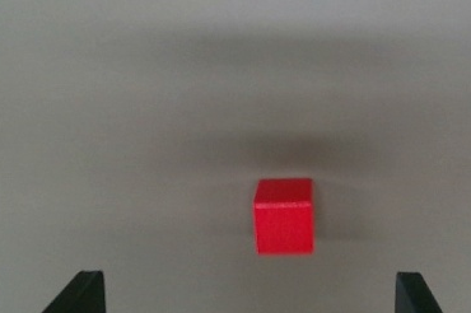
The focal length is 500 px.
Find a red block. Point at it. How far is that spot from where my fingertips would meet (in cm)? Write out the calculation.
Where the fingertips would meet: at (251, 283), depth ≈ 16.4 cm
Red block: at (285, 216), depth ≈ 40.4 cm
Ahead = object depth − fingertip depth = 40.4 − 16.4 = 24.0 cm
Right of the fingertips ≈ 1.3 cm
Down from the fingertips ≈ 3.6 cm
Total distance = √(ahead² + right² + down²) = √(24.0² + 1.3² + 3.6²) = 24.3 cm
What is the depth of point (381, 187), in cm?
44.5
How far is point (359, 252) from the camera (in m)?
0.464
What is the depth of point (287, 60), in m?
0.418
